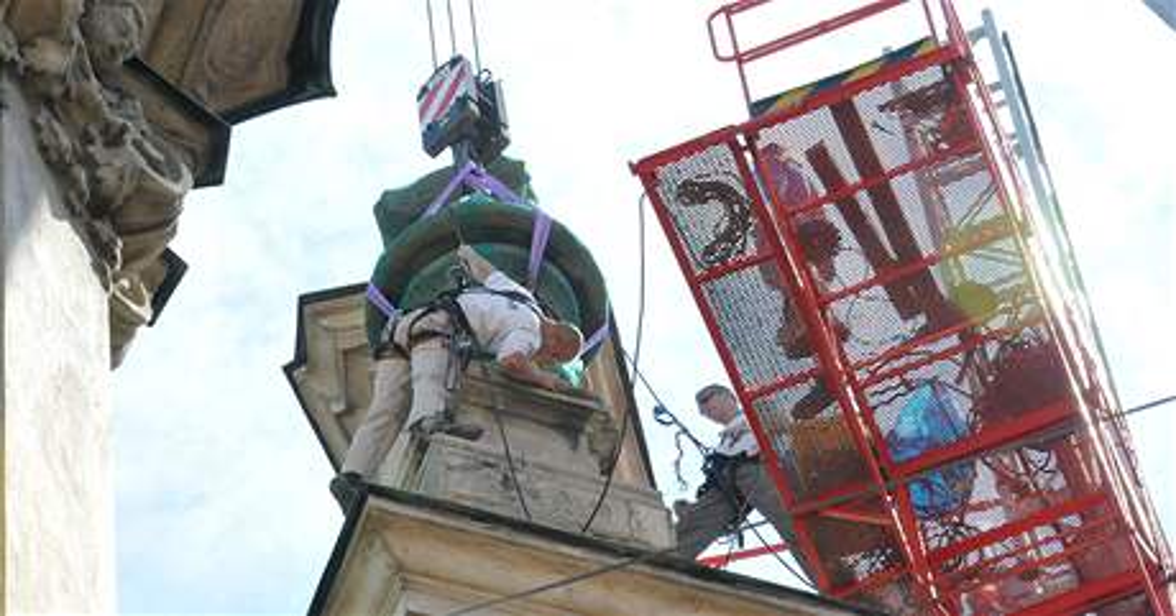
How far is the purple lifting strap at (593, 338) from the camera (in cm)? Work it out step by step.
Endpoints: (611, 319), (579, 355)
Physical size ≈ 23.9 cm
Size in pixels = √((611 − 579)² + (355 − 319)²) = 48 px
Focal length ≈ 3260 px
Depth = focal length × physical size / size in pixels = 3260 × 23.9 / 48 = 1623.2 cm
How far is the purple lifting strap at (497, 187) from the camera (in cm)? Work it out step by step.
Endpoints: (468, 167), (522, 204)
Physical size ≈ 35.6 cm
Size in pixels = √((522 − 468)² + (204 − 167)²) = 65 px
Depth = focal length × physical size / size in pixels = 3260 × 35.6 / 65 = 1785.5 cm
